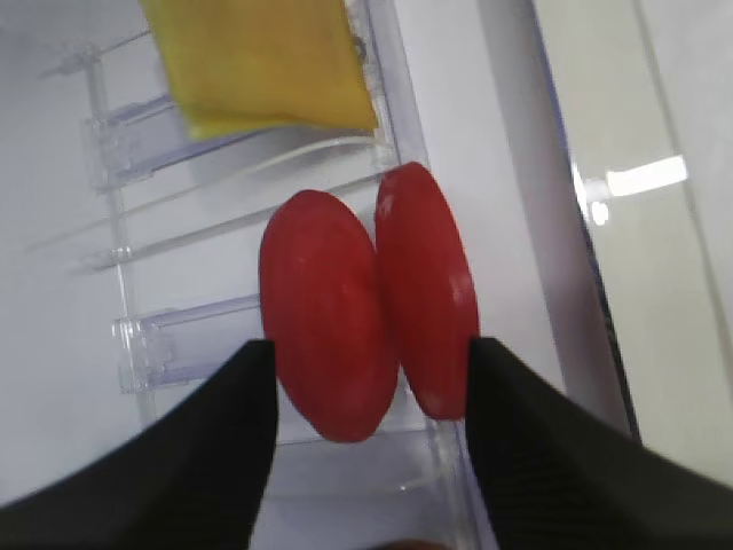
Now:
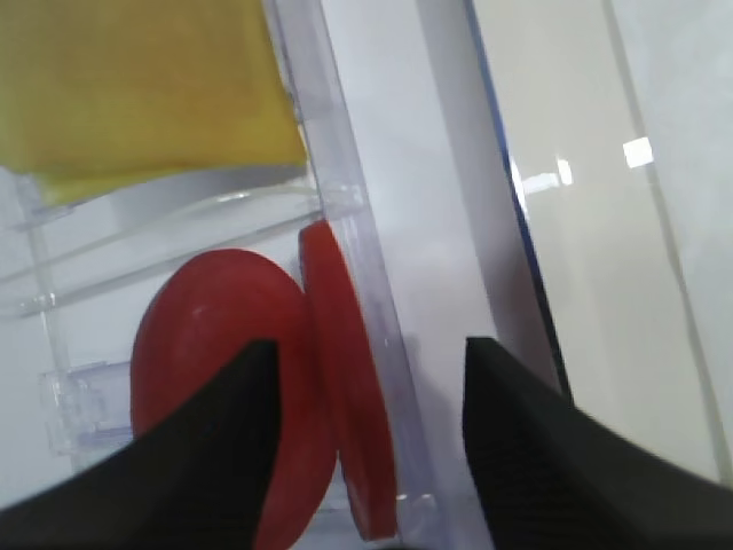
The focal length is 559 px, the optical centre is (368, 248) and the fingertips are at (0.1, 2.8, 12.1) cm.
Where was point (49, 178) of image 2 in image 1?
[193, 114]
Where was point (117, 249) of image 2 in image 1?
[195, 207]
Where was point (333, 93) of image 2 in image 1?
[401, 72]
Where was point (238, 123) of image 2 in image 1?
[327, 87]
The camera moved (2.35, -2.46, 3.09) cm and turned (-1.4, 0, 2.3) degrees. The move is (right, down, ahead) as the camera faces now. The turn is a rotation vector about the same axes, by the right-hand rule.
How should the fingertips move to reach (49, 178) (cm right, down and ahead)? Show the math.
In image 1: (193, 114)
Lens distortion: small
Without the rotation = (193, 114) rotated by (1.4, 0, -2.3) degrees = (186, 107)
Disparity in x = 186 - 49 = 137 px
Pixels from centre = 186 - 368 = -182 px
Depth = (focal length * move right - pixels from centre * move ahead) / disparity = (559 * 2.35 - (-182) * 3.09) / 137 = (1313.65 - (-562.38)) / 137 = 1876.03 / 137 = 13.7 cm
Right of the camera ~ -7.7 cm
Down from the camera ~ -1.7 cm
From the fingertips = (right, down, depth) - fingertips = (-7.7, -1.7, 13.7) - (0.1, 2.8, 12.1) = (-7.8, -4.5, 1.6) cm
Between the fingers? no
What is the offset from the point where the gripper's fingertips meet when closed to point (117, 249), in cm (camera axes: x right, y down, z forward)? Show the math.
In image 1: (195, 207)
Lens distortion: small
Without the rotation = (195, 207) rotated by (1.4, 0, -2.3) degrees = (193, 200)
Disparity in x = 193 - 117 = 76 px
Pixels from centre = 193 - 368 = -175 px
Depth = (focal length * move right - pixels from centre * move ahead) / disparity = (559 * 2.35 - (-175) * 3.09) / 76 = (1313.65 - (-540.75)) / 76 = 1854.4 / 76 = 24.4 cm
Right of the camera = (x - centre x) * depth / focal length = (117 - 368) * 24.4 / 559 = -11.0 cm
Down from the camera = (y - centre y) * depth / focal length = (249 - 248) * 24.4 / 559 = 0.0 cm
From the fingertips = (right, down, depth) - fingertips = (-11.0, 0.0, 24.4) - (0.1, 2.8, 12.1) = (-11.1, -2.8, 12.3) cm
Between the fingers? no
